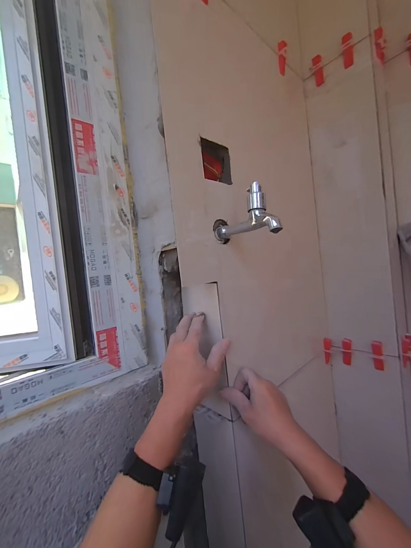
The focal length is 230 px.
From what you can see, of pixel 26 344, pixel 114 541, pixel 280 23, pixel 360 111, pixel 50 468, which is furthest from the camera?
pixel 280 23

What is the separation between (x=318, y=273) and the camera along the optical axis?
2.251 feet

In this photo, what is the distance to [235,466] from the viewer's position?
407mm

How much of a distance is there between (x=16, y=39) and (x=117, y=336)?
1.819ft

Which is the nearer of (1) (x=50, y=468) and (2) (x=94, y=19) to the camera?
(1) (x=50, y=468)

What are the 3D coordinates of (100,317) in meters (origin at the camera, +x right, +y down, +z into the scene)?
(-0.197, 0.082, 0.429)

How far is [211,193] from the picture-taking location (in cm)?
39.5

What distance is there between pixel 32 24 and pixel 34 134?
0.644 feet

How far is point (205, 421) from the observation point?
0.44m

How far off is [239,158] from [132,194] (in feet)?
1.48

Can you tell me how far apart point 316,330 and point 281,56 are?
2.430 feet

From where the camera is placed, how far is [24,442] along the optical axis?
0.30 m

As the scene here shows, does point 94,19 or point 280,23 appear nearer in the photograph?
point 94,19

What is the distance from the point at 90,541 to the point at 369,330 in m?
0.68

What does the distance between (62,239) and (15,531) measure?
41.6 cm

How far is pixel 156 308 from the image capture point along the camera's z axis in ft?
1.50

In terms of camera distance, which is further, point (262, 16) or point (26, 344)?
point (262, 16)

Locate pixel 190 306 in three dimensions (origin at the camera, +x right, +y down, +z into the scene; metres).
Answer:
(-0.030, 0.065, 0.459)

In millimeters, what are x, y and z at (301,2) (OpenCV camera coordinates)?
(259, -734, 616)

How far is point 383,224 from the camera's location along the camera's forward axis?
555 mm

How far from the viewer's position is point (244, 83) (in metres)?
0.70

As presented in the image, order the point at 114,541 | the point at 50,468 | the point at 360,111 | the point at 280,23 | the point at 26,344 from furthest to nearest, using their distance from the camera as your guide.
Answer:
the point at 280,23, the point at 360,111, the point at 26,344, the point at 50,468, the point at 114,541

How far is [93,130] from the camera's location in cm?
43.7
